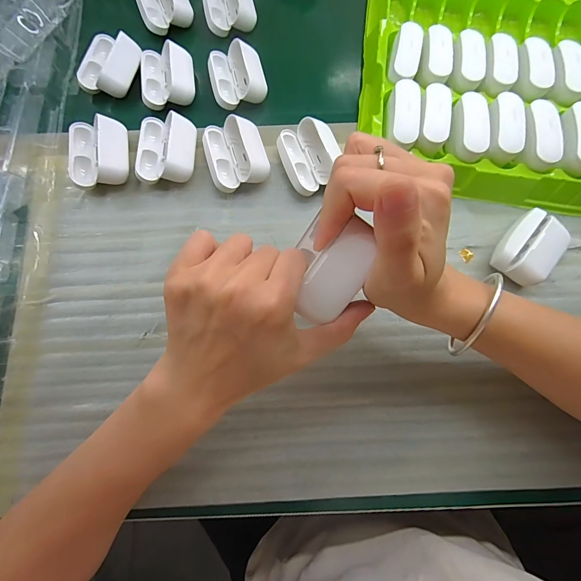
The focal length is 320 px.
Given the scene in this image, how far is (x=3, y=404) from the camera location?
0.246m

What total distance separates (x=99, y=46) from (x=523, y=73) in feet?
1.376

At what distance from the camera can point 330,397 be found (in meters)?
0.262

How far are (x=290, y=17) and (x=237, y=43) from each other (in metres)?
0.102

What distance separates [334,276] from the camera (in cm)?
17.3

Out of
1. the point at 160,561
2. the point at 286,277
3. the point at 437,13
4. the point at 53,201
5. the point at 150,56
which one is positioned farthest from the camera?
the point at 160,561

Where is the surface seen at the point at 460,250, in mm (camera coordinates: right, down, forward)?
(152, -36, 299)

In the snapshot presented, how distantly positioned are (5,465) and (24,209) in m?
0.217

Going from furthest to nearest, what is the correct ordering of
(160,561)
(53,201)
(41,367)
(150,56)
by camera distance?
(160,561) > (150,56) > (53,201) > (41,367)

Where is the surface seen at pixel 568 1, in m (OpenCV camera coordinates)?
(0.293, -0.308, 0.349)

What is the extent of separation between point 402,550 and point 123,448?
0.791 feet

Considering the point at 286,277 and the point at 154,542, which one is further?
the point at 154,542

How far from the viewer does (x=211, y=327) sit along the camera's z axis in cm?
16.3

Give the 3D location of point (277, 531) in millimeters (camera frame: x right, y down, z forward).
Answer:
(-17, 286, 393)

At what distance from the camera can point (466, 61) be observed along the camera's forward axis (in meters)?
0.302

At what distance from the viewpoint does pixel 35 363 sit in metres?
0.251

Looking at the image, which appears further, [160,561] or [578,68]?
[160,561]

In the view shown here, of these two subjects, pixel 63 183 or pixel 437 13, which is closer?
pixel 63 183

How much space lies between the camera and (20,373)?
0.820 ft

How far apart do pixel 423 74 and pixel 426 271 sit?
0.828 feet

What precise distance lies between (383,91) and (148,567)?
125.4 centimetres

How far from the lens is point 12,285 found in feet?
0.879

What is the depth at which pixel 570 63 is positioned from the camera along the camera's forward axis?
306 millimetres
